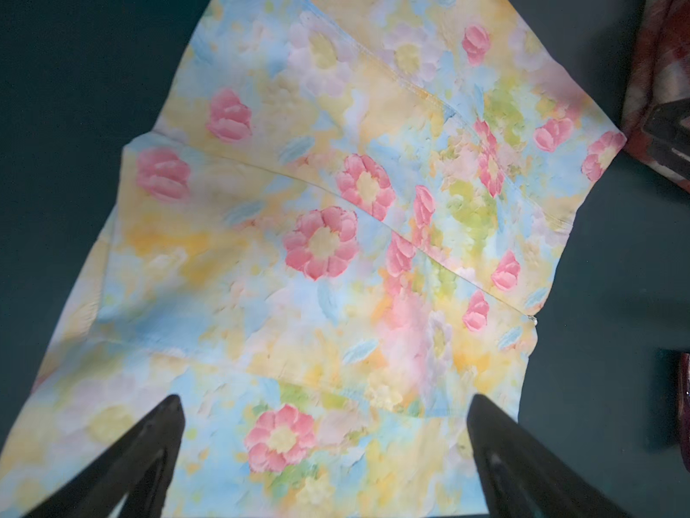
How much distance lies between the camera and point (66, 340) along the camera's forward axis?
15.9cm

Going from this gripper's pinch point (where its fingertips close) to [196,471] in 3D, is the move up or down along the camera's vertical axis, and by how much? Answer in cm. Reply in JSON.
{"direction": "down", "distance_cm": 7.0}

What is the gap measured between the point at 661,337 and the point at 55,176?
0.617 metres

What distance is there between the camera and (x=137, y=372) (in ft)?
0.520

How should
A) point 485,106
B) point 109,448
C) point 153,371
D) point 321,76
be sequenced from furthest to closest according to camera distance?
point 485,106
point 321,76
point 153,371
point 109,448

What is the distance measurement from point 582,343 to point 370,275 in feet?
0.910

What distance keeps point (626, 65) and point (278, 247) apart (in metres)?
0.437

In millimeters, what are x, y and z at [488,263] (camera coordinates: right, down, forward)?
(124, 4, 261)

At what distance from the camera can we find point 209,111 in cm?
17.7

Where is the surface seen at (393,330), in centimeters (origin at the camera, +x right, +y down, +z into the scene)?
(3.2, 4.5, 20.3)

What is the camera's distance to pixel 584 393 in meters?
0.332

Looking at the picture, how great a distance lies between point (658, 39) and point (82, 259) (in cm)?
56.9

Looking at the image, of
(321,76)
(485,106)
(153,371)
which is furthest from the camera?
(485,106)

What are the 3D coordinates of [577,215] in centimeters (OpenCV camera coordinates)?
(23.8, -4.3, 31.4)

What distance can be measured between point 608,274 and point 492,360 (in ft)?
0.608

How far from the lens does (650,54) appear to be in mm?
334

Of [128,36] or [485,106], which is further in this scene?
[485,106]

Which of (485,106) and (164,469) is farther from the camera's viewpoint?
(485,106)

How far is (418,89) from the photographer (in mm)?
221

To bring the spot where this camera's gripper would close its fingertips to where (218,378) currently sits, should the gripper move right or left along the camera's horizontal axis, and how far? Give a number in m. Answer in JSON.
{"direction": "left", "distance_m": 0.069}

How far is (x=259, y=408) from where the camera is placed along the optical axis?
0.590 ft

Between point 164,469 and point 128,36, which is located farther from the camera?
point 128,36

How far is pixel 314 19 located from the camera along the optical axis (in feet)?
0.629

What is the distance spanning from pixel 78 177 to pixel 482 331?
12.38 inches

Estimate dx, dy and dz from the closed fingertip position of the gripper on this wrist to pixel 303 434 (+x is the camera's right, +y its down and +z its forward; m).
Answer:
(-0.020, 0.058, 0.096)

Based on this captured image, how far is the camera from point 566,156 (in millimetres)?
299

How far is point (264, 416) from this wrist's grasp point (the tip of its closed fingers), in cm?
10.6
